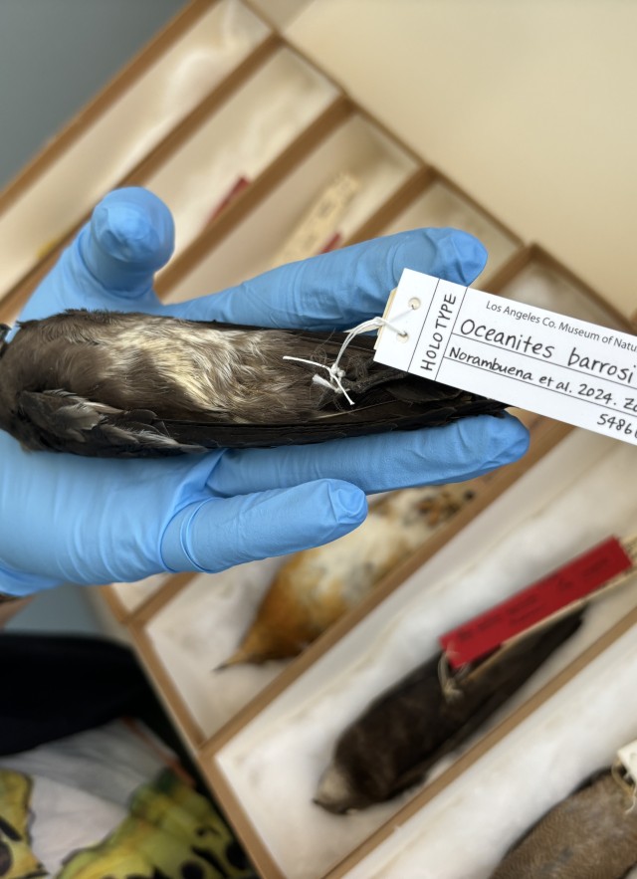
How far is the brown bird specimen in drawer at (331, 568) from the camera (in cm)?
39.1
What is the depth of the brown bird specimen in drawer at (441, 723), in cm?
35.9
